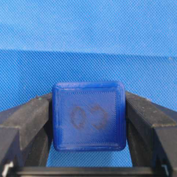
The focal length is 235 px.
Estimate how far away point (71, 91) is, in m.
0.133
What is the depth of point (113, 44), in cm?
17.3
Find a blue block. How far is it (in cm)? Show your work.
Position in the image: (88, 114)
Opposite edges: (52, 117), (125, 116)
Span in the image = √((125 - 52)² + (117 - 116)²) = 73 px
True span ≈ 4.1 cm
Distance = focal length · true span / span in the image = 235 · 4.1 / 73 = 13.2 cm
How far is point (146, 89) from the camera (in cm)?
17.5
